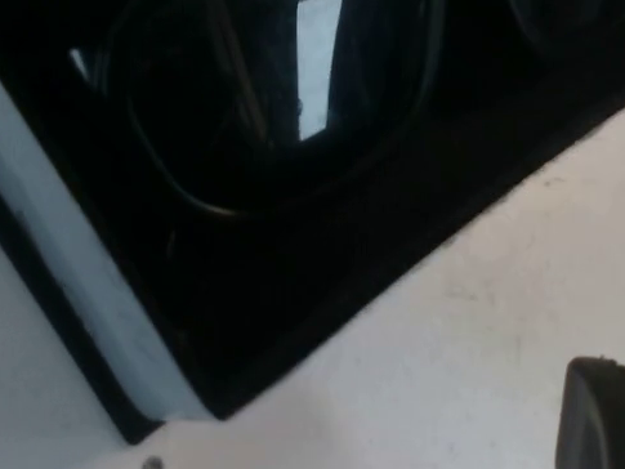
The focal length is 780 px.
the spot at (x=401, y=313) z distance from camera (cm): 13.7
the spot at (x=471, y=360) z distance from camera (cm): 14.1
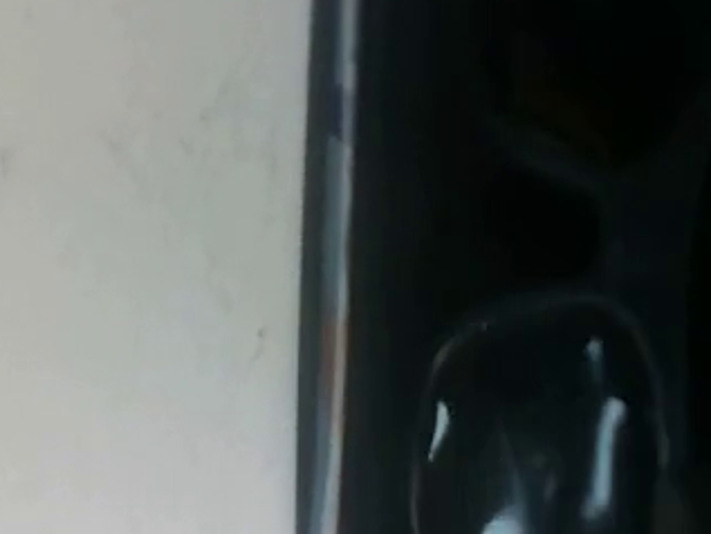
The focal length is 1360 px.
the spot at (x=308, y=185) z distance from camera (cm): 20.9
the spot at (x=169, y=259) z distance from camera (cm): 21.3
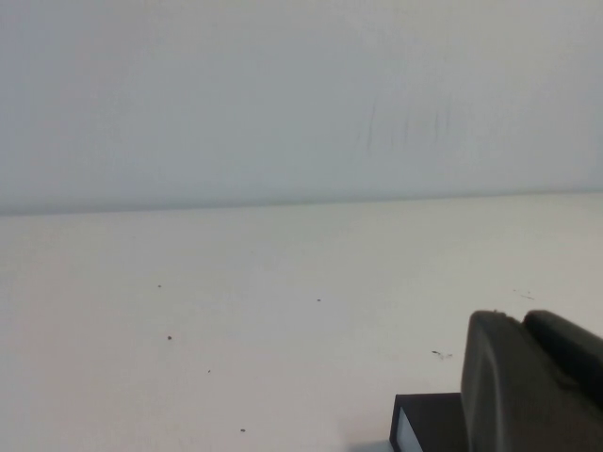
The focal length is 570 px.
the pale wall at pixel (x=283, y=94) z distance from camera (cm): 64.7
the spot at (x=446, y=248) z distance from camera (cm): 61.0
